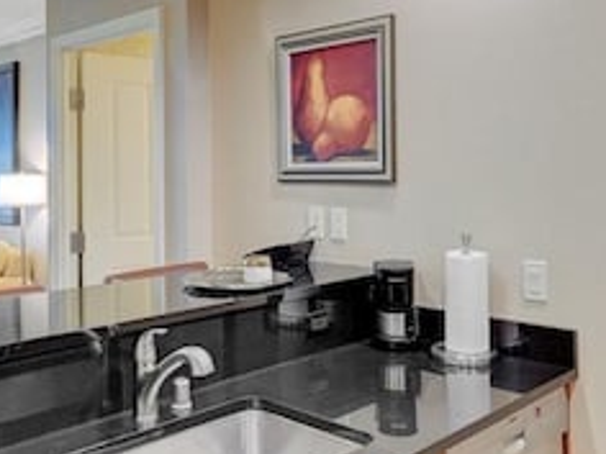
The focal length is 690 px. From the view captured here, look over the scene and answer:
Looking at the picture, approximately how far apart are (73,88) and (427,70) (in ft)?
7.15

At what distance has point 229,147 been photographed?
285 centimetres

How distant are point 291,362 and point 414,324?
427 millimetres

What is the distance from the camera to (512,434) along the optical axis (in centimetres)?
173

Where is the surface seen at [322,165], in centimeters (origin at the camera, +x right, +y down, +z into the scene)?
(7, -23, 249)

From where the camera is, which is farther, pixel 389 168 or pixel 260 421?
pixel 389 168

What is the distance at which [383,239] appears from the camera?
7.69 ft

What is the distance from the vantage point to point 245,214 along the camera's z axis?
2.80 m

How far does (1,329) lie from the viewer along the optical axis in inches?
58.7

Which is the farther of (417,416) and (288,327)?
(288,327)

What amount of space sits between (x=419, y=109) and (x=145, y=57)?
90.7 inches

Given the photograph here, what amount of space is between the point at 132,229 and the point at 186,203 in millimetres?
1110

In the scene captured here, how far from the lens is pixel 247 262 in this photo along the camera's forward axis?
7.30 feet

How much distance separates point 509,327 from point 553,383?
0.78ft

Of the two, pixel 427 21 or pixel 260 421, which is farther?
pixel 427 21

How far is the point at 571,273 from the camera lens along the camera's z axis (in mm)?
1912

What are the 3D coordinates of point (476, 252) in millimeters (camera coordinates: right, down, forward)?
(497, 67, 2026)

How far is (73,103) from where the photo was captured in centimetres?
361

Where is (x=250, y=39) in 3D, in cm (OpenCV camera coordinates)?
(-21, -75, 271)

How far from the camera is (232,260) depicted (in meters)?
2.86

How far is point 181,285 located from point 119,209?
1.95m
